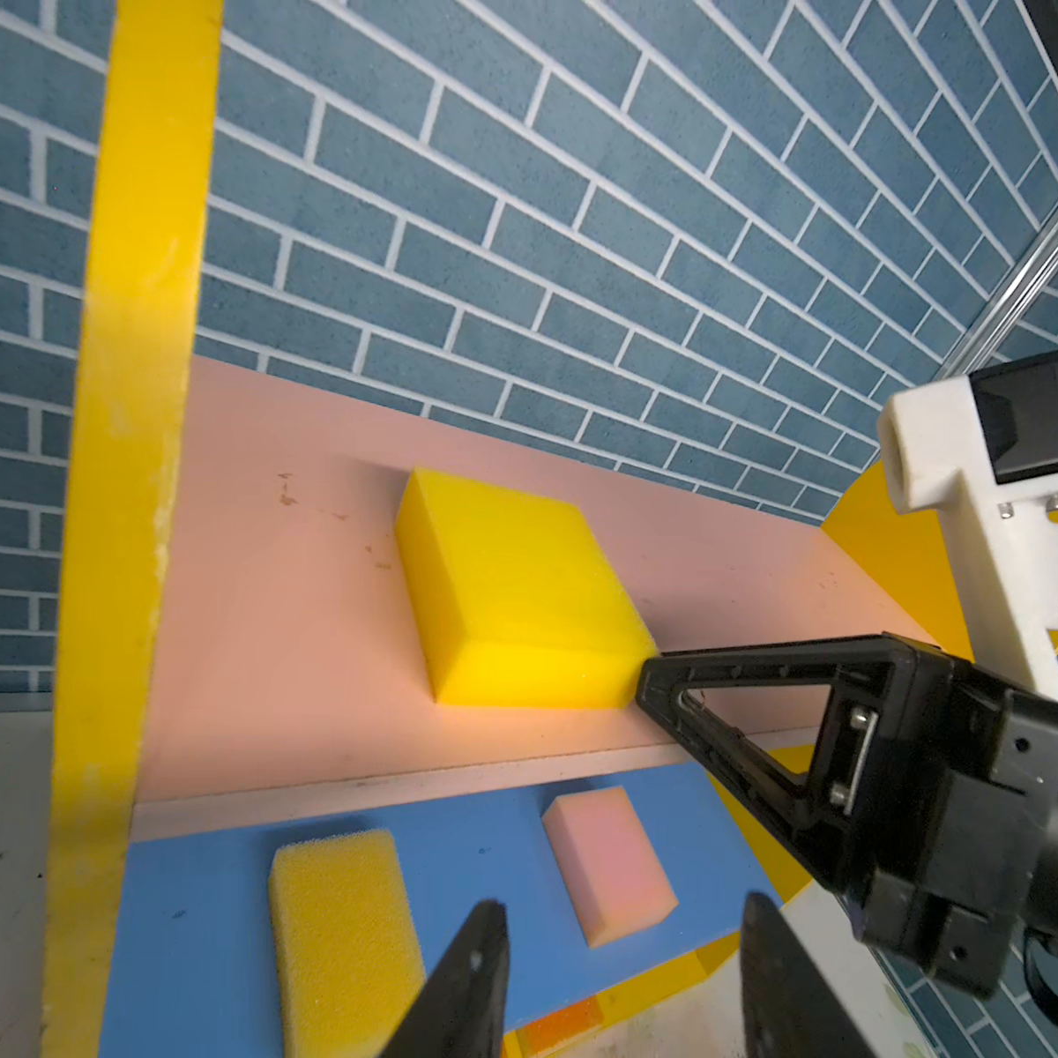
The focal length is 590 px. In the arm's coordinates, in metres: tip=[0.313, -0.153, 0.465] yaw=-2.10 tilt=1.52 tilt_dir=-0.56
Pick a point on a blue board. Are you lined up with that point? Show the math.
Blue board: at (196, 1001)
Going straight down, the gripper lands: below the image
Error right in the image ≈ -0.075 m
Error up in the image ≈ 0.111 m
Image right, in the arm's axes = (cos(yaw), sin(yaw)) = (cos(-2.10), sin(-2.10)) = (-0.505, -0.863)
Image up, in the arm's axes = (-sin(yaw), cos(yaw)) = (0.863, -0.505)
Move = error right × image right + error up × image up = -0.075 × (-0.505, -0.863) + 0.111 × (0.863, -0.505) = (0.134, 0.009) m
Target = tip + move = (0.313, -0.153) + (0.134, 0.009) = (0.447, -0.144) m
Length of the move = √(0.134² + 0.009²) = 0.134 m
Lined up (within 0.02 m)? 0.134 ≥ 0.02, so no
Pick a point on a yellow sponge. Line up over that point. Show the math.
Yellow sponge: at (531, 629)
Going straight down, the gripper lands: below the image
Error right in the image ≈ -0.016 m
Error up in the image ≈ 0.089 m
Image right, in the arm's axes = (cos(yaw), sin(yaw)) = (cos(-2.10), sin(-2.10)) = (-0.505, -0.863)
Image up, in the arm's axes = (-sin(yaw), cos(yaw)) = (0.863, -0.505)
Move = error right × image right + error up × image up = -0.016 × (-0.505, -0.863) + 0.089 × (0.863, -0.505) = (0.085, -0.031) m
Target = tip + move = (0.313, -0.153) + (0.085, -0.031) = (0.398, -0.184) m
Length of the move = √(0.085² + (-0.031)²) = 0.090 m
Lined up before the move (within 0.02 m)? 0.090 ≥ 0.02, so no
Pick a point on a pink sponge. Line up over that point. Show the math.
Pink sponge: at (607, 861)
Going straight down, the gripper lands: below the image
Error right in the image ≈ 0.144 m
Error up in the image ≈ 0.235 m
Image right, in the arm's axes = (cos(yaw), sin(yaw)) = (cos(-2.10), sin(-2.10)) = (-0.505, -0.863)
Image up, in the arm's axes = (-sin(yaw), cos(yaw)) = (0.863, -0.505)
Move = error right × image right + error up × image up = 0.144 × (-0.505, -0.863) + 0.235 × (0.863, -0.505) = (0.130, -0.243) m
Target = tip + move = (0.313, -0.153) + (0.130, -0.243) = (0.443, -0.396) m
Length of the move = √(0.130² + (-0.243)²) = 0.276 m
Lined up before the move (within 0.02 m)? 0.276 ≥ 0.02, so no
